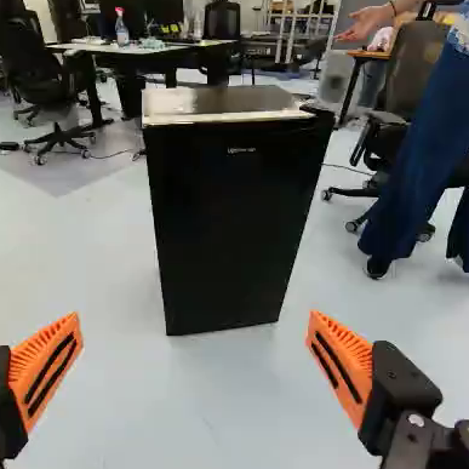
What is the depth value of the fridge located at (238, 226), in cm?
84.0 cm.
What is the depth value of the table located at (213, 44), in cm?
220.8 cm.
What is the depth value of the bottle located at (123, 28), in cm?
205.8 cm.
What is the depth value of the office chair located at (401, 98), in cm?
146.5 cm.
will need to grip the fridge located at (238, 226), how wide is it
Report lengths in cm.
45.2 cm.
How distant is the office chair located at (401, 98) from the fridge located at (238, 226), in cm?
134.2 cm.
